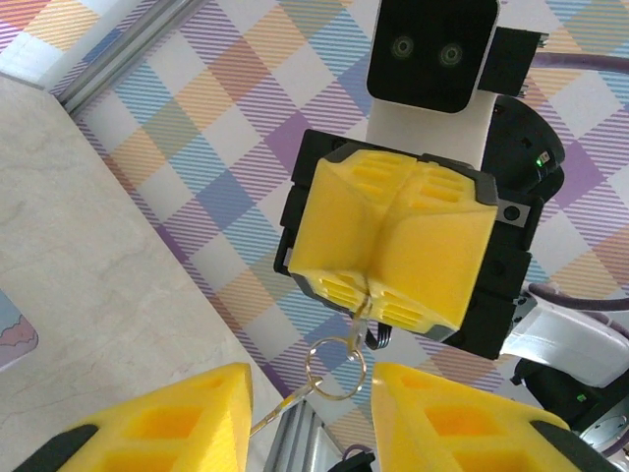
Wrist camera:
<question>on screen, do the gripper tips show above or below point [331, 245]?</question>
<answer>The gripper tips appear below point [331, 245] in the image.</answer>
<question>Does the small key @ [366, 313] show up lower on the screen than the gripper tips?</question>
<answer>No.</answer>
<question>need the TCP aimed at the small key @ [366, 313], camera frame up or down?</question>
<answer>Up, in its own frame.</answer>
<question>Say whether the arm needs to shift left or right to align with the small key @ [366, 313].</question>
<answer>From what I can see, right.</answer>
